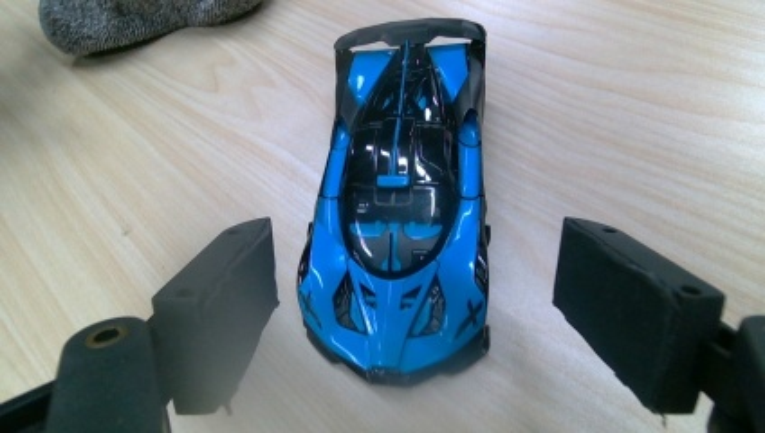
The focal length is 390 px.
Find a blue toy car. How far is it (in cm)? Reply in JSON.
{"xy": [394, 267], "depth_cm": 13.6}
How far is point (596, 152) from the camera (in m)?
0.169
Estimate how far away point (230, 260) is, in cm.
7.6
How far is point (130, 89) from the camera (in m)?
0.247
